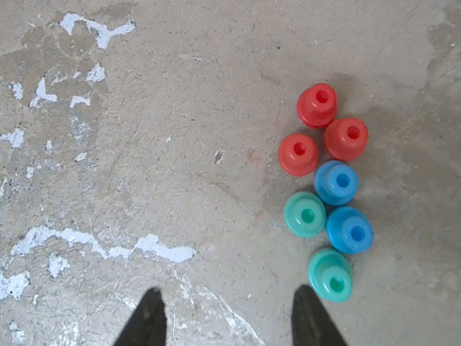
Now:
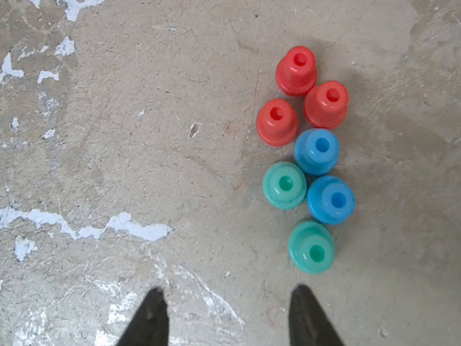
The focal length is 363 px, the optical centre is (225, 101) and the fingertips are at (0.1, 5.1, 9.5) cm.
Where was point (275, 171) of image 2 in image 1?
[296, 202]
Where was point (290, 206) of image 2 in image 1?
[310, 235]
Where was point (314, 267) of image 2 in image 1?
[334, 297]
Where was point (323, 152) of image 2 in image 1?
[343, 187]
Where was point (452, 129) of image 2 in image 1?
out of view
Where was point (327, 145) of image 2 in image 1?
[347, 181]
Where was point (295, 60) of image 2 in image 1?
[317, 96]
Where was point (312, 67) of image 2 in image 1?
[333, 103]
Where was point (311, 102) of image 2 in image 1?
[331, 136]
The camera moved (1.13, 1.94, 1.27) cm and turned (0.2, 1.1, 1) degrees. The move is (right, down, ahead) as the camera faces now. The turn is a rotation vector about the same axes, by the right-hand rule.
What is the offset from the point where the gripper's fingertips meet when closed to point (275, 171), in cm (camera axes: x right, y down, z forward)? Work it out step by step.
Same point in image 1: (296, 202)
Lens distortion: small, but non-square pixels can throw off triangulation
Depth ~ 19.5 cm
Right of the camera ~ 2.7 cm
Down from the camera ~ 3.5 cm
Offset = (right, down, depth) - fingertips = (2.7, 3.5, 19.5) - (0.1, 5.1, 9.5) = (2.6, -1.6, 10.0) cm
Between the fingers? no
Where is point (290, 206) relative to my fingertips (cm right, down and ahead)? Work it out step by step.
Same point in image 1: (310, 235)
Lens distortion: small, but non-square pixels can throw off triangulation
Depth ~ 20.2 cm
Right of the camera ~ 3.6 cm
Down from the camera ~ 5.4 cm
Offset = (right, down, depth) - fingertips = (3.6, 5.4, 20.2) - (0.1, 5.1, 9.5) = (3.5, 0.3, 10.7) cm
Between the fingers? no
